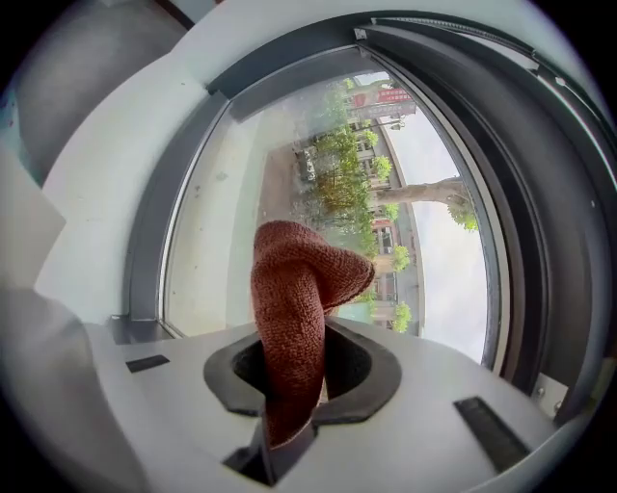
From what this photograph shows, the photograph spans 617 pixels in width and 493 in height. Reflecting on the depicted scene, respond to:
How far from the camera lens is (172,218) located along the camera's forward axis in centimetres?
29.6

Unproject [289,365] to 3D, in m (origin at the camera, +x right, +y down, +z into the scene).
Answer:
(-0.009, 0.061, 0.062)

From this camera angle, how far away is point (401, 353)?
0.164ft

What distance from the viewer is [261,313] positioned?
2.62 inches

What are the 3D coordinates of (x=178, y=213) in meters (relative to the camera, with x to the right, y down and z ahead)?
(-0.349, -0.085, 0.316)

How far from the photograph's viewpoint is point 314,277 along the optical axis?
0.268 feet

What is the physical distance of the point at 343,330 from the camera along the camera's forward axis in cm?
7.7

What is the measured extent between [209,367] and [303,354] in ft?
0.144

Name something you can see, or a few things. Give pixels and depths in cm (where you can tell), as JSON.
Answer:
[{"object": "reddish-brown cloth", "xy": [294, 288], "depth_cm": 7.2}, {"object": "glass", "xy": [317, 194]}]

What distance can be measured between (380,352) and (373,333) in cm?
1.6

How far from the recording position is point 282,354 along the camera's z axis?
0.062 m

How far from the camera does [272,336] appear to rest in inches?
2.53

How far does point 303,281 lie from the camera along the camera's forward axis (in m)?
0.075

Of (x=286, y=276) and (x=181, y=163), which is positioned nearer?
(x=286, y=276)

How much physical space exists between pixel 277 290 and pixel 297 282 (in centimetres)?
1.1

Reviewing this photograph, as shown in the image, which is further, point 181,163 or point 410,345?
point 181,163
